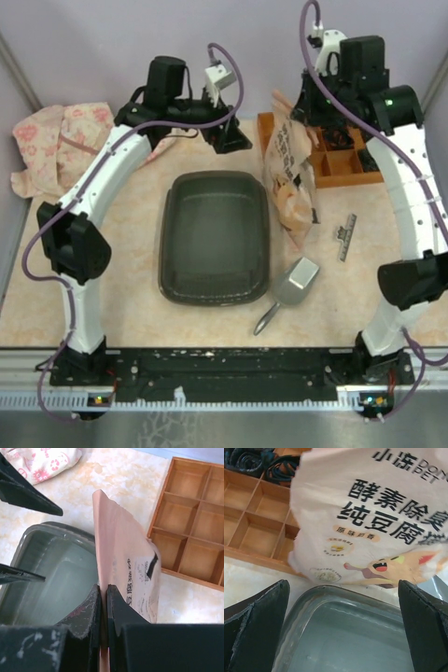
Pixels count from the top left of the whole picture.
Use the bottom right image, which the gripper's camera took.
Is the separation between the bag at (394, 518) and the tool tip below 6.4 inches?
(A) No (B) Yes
(B)
